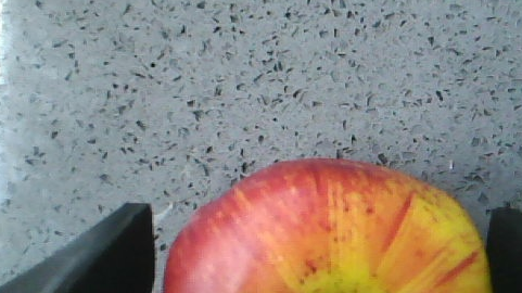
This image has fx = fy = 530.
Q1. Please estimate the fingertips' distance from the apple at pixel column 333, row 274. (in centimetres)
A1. Roughly 3.3cm.

